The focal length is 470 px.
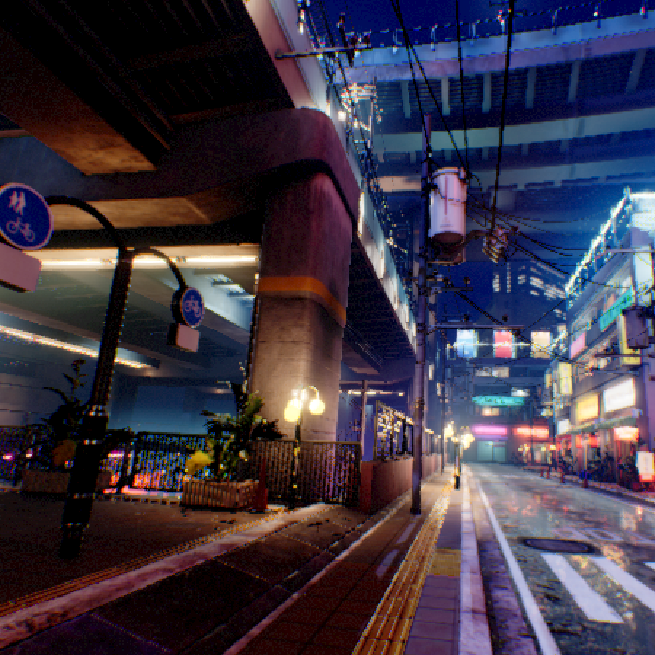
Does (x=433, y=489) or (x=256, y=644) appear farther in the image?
(x=433, y=489)

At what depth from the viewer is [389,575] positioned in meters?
5.00

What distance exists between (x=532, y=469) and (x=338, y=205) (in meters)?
38.9

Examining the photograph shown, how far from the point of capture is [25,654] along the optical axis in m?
2.65

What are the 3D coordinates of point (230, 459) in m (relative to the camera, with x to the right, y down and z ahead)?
(-1.71, 2.40, 8.72)

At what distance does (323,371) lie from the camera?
38.1 ft

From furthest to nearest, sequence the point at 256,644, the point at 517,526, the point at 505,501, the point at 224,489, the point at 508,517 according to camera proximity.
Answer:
the point at 505,501 > the point at 508,517 > the point at 517,526 > the point at 224,489 > the point at 256,644

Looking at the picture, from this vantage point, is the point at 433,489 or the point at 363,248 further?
the point at 363,248

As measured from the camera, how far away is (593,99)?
29.2 m

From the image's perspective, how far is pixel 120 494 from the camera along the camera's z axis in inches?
385

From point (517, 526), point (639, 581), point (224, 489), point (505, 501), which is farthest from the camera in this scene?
point (505, 501)

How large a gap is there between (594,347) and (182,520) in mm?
29267

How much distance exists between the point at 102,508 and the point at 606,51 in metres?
33.3

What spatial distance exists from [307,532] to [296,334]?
5.08 metres

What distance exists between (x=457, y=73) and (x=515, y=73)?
3.73 meters

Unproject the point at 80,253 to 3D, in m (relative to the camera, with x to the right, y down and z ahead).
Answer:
(-7.06, -2.13, 14.51)

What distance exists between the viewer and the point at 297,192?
11.6 meters

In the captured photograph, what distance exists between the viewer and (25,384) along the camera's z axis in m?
53.3

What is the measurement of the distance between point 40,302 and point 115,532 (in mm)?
27183

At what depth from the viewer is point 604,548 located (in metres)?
7.78

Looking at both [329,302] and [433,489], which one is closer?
[329,302]

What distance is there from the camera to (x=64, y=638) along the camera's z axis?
286 cm

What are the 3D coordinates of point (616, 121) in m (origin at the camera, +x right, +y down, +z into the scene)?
(19.23, -13.68, 29.02)
